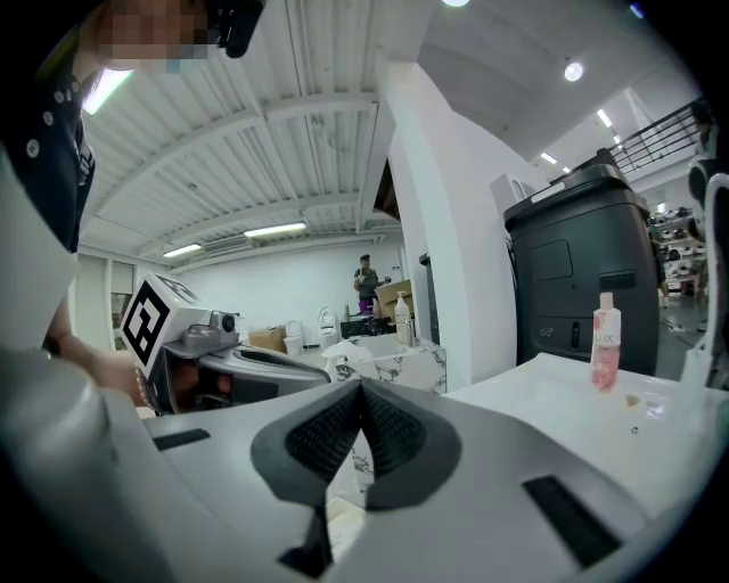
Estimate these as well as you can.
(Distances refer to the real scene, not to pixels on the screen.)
How far off is the spot at pixel (352, 232) from the spot at pixel (362, 144)? 237 cm
How far off is the spot at pixel (387, 224) from the spot at pixel (420, 233)? 262 cm
How far off is the spot at pixel (244, 300) from the spot at pixel (409, 286)? 395 cm
So how far away from us is the spot at pixel (409, 286) in this picture? 200 cm
Is the spot at pixel (318, 191) more than 500 cm from where the picture was taken? Return a boolean. False
What's the z-distance of the spot at pixel (244, 300) from the camera? 379 cm
Estimate depth: the spot at pixel (420, 233). 133 cm
